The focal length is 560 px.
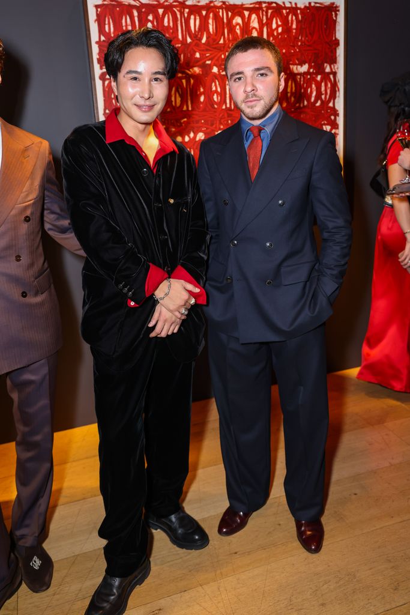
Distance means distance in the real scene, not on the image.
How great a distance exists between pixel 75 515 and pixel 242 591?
2.76ft

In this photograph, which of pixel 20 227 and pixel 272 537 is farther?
pixel 272 537

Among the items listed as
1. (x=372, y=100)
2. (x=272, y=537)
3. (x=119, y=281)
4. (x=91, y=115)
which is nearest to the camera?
(x=119, y=281)

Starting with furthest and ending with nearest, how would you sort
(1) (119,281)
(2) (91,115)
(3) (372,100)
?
(3) (372,100) > (2) (91,115) > (1) (119,281)

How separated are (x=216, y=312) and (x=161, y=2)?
1.68 m

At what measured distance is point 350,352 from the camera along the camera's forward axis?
147 inches

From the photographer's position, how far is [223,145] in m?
2.03

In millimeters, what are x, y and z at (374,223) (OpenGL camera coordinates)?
(1088, 540, -3592)

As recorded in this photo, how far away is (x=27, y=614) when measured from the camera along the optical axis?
189 cm

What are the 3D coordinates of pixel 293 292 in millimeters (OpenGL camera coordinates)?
(310, 51, -1955)

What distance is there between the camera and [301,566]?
204 centimetres

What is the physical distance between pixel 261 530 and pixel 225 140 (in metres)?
1.53

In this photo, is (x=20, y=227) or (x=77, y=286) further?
(x=77, y=286)

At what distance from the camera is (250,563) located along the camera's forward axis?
207 centimetres

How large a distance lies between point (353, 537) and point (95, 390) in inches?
46.0

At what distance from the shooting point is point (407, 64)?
3.38m

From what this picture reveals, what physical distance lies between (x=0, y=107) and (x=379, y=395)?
2.58 metres

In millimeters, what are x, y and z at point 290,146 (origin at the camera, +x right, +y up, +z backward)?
(291, 545, -1903)

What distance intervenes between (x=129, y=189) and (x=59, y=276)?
52.5 inches

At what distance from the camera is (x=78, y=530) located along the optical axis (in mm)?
2318

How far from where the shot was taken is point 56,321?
6.65 feet

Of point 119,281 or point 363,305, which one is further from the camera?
point 363,305

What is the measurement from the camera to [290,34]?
303 centimetres
